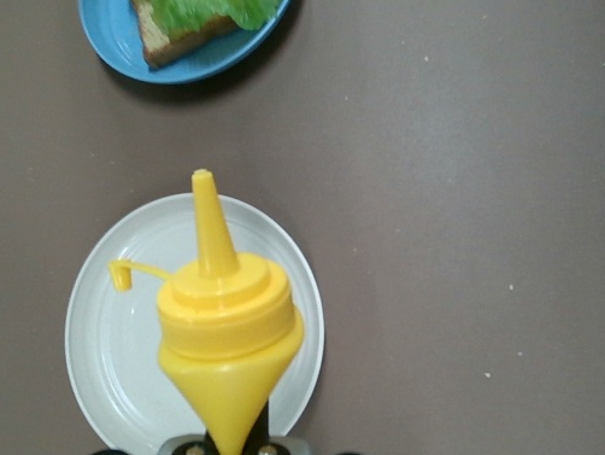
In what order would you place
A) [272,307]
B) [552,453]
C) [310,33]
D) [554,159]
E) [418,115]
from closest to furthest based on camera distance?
[272,307] → [552,453] → [554,159] → [418,115] → [310,33]

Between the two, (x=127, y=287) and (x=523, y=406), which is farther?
(x=127, y=287)

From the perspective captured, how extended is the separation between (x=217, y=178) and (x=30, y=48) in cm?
25.1

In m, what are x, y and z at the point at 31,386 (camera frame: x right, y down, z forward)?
(-0.223, 0.131, 0.364)

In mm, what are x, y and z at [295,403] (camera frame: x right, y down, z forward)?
(-4, 114, 296)

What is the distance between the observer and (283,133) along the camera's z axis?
14.35 inches

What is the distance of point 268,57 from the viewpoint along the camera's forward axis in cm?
38.3

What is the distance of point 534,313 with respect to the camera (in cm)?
29.9

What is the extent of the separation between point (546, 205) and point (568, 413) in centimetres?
12.9

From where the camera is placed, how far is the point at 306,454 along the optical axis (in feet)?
0.433

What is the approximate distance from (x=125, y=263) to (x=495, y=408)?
0.278 meters

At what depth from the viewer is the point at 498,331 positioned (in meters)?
0.301

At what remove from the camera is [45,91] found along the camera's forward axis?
0.428 metres

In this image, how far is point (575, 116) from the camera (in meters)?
0.321

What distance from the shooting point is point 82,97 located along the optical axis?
41.7 centimetres

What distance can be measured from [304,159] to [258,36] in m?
0.100

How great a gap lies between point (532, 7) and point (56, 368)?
45.3 centimetres

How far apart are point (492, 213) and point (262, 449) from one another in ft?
0.830

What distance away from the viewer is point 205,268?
0.127m

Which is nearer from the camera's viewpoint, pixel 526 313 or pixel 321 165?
pixel 526 313

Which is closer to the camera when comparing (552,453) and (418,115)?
(552,453)

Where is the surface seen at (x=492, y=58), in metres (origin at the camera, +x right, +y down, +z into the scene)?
(0.134, -0.119, 0.343)

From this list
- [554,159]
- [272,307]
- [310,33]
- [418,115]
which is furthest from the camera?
[310,33]
